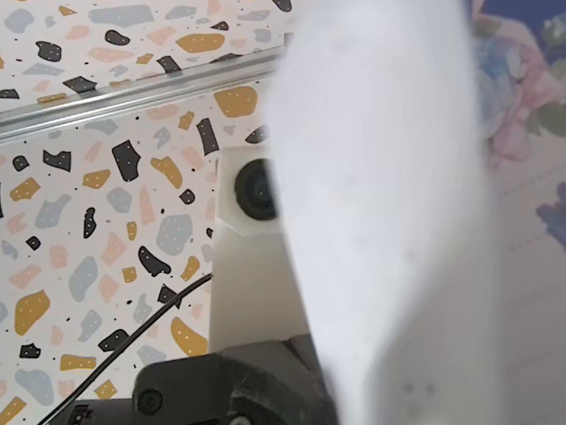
Not the pixel distance, the real one: how far is the surface at x=203, y=177 from the surface at x=192, y=243?
Answer:
about 3.8 inches
Depth of the surface at x=203, y=177 from the viewer?
Answer:
about 33.1 inches
How far is the surface at x=78, y=324 away from the surface at x=213, y=339?
Answer:
about 27.6 inches
I want to know how far the surface at x=127, y=297 is from the camera.
Answer:
about 32.9 inches
Is the surface at x=192, y=243 nearer to the point the photo was taken from than the surface at x=221, y=331? (yes/no)
Answer:
no
At what distance from the camera does the surface at x=57, y=310 appear?
Answer:
about 33.1 inches
Give the 3D distance separating the surface at x=221, y=331 and the surface at x=127, y=297.
Answer:
about 26.5 inches
